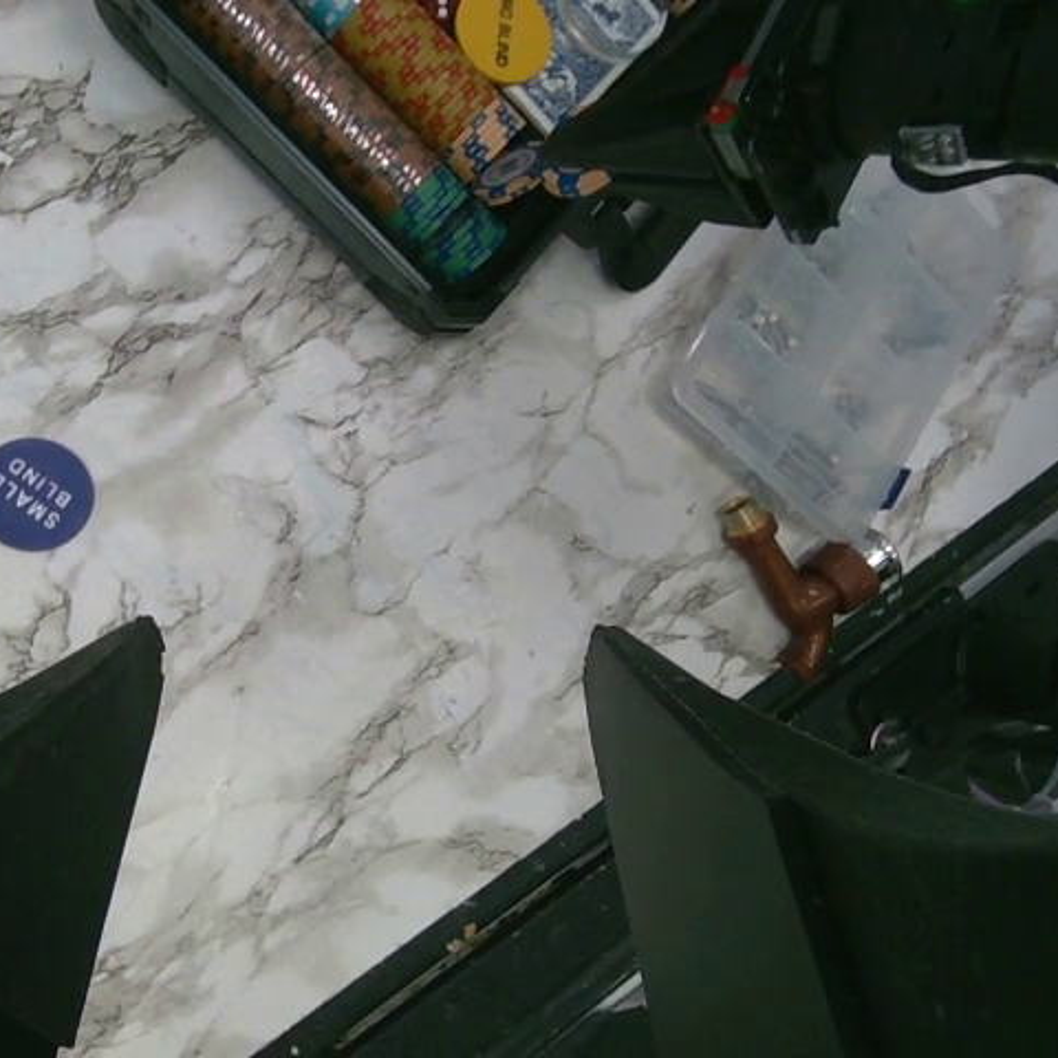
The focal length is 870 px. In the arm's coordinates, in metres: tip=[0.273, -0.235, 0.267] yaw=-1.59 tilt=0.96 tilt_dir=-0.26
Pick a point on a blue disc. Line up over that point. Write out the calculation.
Blue disc: at (34, 490)
Spot straight below the gripper: (212, 604)
Offset right in the image: about -0.075 m
Offset up in the image: about 0.050 m
Image right, in the arm's axes = (cos(yaw), sin(yaw)) = (cos(-1.59), sin(-1.59)) = (-0.019, -1.000)
Image up, in the arm's axes = (-sin(yaw), cos(yaw)) = (1.000, -0.019)
Move = offset right * image right + offset up * image up = -0.075 * (-0.019, -1.000) + 0.050 * (1.000, -0.019) = (0.051, 0.074) m
Target = tip + move = (0.273, -0.235) + (0.051, 0.074) = (0.324, -0.161) m
Length of the move = sqrt(0.051^2 + 0.074^2) = 0.090 m
Lined up to begin with (within 0.02 m)? 0.090 >= 0.02, so no
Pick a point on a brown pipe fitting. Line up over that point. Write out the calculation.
Brown pipe fitting: at (836, 583)
Spot straight below the gripper: (212, 604)
Offset right in the image: about 0.324 m
Offset up in the image: about 0.009 m
Image right, in the arm's axes = (cos(yaw), sin(yaw)) = (cos(-1.59), sin(-1.59)) = (-0.019, -1.000)
Image up, in the arm's axes = (-sin(yaw), cos(yaw)) = (1.000, -0.019)
Move = offset right * image right + offset up * image up = 0.324 * (-0.019, -1.000) + 0.009 * (1.000, -0.019) = (0.003, -0.324) m
Target = tip + move = (0.273, -0.235) + (0.003, -0.324) = (0.276, -0.559) m
Length of the move = sqrt(0.003^2 + (-0.324)^2) = 0.324 m
Lined up to begin with (within 0.02 m)? 0.324 >= 0.02, so no
